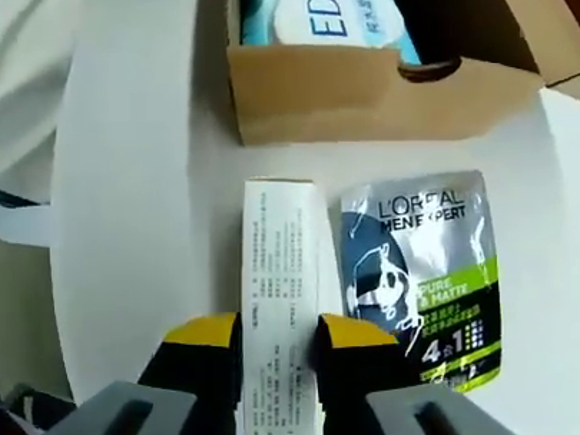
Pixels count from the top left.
Q1. How far away does the surface at (x=23, y=175) sit from the point where this was shot?
A1. 23.6 cm

Q2. Distance, the surface at (x=23, y=175) to the surface at (x=226, y=125)?
A2. 26.5 cm

Q3. What's the distance to the surface at (x=264, y=418) from the camera position?
A3. 9.6 cm

Q4. what is distance of the surface at (x=148, y=314) to the camera
A4. 16.2 cm

Q5. Estimate the distance that separates the surface at (x=264, y=418) and the surface at (x=148, y=314).
A5. 10.2 cm

Q6. Depth reading at the surface at (x=486, y=274)?
A6. 17.7 cm

Q7. What's the camera depth reading for the surface at (x=282, y=332)?
A7. 10.2 cm

